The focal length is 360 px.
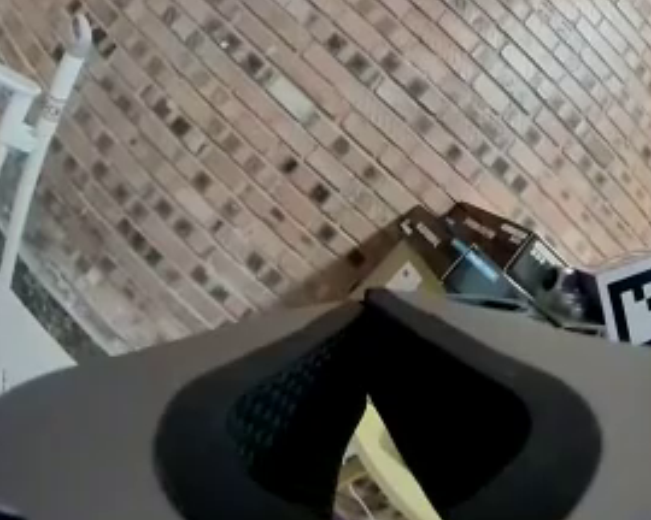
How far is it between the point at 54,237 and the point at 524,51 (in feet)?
4.50

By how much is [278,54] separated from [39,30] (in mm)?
716

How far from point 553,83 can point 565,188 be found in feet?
0.96

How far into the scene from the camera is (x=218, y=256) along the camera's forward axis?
92.7 centimetres

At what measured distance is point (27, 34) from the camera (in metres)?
0.75

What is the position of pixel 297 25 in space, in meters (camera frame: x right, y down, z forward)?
(-0.078, -0.547, 0.739)

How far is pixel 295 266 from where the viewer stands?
930mm

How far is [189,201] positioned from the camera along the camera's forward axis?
885mm

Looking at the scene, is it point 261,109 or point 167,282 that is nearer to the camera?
point 261,109

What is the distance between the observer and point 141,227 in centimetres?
91.1

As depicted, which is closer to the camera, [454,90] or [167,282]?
[454,90]

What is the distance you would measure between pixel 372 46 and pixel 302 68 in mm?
180

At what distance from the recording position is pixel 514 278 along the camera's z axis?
545 mm

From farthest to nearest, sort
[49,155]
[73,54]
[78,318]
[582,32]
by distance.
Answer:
1. [78,318]
2. [49,155]
3. [582,32]
4. [73,54]

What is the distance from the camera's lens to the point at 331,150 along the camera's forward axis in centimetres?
83.7

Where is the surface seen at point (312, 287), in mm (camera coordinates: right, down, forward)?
(-33, 70, 948)

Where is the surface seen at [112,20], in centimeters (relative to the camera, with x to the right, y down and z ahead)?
(-58.4, -56.9, 74.1)

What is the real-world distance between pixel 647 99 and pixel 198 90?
1.28 m

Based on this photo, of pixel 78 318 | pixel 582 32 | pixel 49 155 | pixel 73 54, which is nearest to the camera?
pixel 73 54

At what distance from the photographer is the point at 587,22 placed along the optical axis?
0.70 metres

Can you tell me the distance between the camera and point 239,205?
0.89 meters

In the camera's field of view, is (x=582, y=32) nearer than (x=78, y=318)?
Yes

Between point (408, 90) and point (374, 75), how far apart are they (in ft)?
0.30
